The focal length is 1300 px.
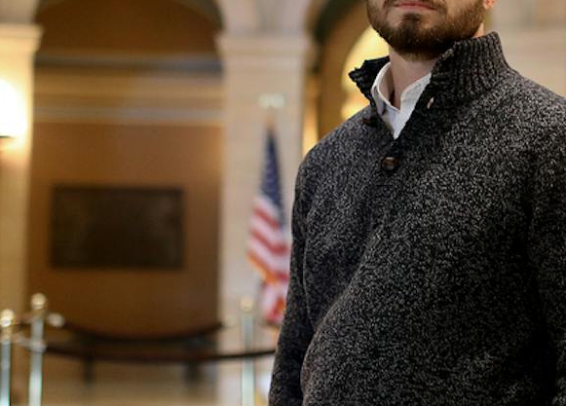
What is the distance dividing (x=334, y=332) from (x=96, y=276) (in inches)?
602

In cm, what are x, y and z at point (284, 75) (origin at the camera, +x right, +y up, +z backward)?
(2, 136, -1378)

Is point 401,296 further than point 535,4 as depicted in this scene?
No

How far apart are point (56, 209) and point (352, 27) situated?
4.65m

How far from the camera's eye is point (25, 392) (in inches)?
547

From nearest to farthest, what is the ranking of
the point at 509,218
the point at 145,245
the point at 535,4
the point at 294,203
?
the point at 509,218
the point at 294,203
the point at 535,4
the point at 145,245

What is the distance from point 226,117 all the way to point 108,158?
12.9ft

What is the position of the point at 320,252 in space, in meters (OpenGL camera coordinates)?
(0.07, -0.09, -2.30)

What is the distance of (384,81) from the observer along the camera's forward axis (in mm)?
2324

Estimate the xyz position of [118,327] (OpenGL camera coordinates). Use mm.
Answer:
(-2169, -1640, -17211)

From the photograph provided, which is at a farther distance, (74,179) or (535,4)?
(74,179)

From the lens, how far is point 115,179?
56.9 feet

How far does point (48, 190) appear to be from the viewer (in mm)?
17158

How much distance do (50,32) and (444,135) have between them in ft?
51.6

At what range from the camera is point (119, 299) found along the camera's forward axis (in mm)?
17228

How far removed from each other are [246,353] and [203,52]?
9395 mm

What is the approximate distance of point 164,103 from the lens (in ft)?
57.1

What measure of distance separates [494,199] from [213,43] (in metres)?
15.5

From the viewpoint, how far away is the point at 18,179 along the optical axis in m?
13.6

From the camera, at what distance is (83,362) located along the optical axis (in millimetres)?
16828

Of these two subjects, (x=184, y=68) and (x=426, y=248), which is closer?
(x=426, y=248)

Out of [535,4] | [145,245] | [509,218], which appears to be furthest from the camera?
[145,245]

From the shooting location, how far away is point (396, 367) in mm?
2058
